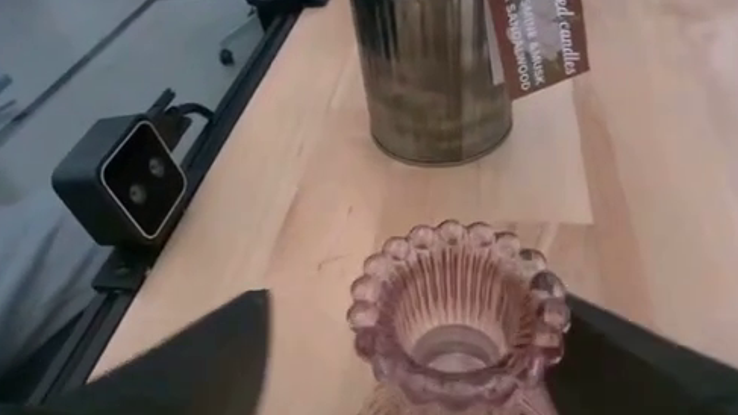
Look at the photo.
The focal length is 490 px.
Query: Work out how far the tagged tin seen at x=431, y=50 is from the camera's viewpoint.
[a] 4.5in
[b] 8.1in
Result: b
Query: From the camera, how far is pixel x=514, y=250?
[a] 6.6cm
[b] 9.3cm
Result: b
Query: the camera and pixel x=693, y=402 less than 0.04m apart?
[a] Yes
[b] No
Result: b
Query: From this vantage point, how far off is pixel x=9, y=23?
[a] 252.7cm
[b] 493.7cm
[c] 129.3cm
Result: a
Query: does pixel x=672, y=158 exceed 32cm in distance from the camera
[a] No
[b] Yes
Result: a
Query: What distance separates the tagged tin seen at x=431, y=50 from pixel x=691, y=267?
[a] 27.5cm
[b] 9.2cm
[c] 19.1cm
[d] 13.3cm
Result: d
